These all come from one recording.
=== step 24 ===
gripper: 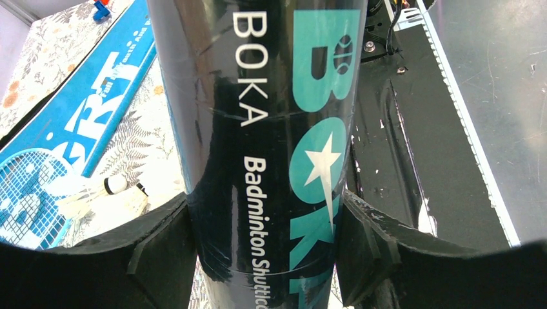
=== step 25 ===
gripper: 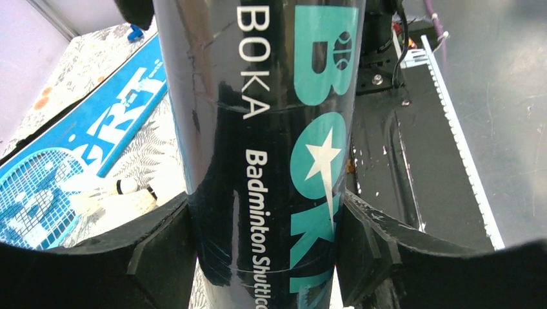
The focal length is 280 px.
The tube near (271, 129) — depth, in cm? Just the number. 7.3
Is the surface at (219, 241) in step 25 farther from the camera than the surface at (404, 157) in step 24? no
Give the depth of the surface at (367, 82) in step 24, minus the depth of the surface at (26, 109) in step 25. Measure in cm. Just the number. -30.0
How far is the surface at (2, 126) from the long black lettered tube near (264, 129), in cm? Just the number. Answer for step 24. 75.2
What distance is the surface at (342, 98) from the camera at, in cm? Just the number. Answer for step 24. 7.7
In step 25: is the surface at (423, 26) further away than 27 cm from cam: yes
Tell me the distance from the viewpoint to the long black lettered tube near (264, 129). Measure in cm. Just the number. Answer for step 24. 7.2
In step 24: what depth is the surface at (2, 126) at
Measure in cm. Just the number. 56.9
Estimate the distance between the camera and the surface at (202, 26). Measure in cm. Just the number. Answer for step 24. 6.3
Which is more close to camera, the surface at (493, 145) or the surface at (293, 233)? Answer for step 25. surface at (293, 233)
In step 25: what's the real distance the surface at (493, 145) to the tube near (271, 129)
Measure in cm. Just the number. 34.7
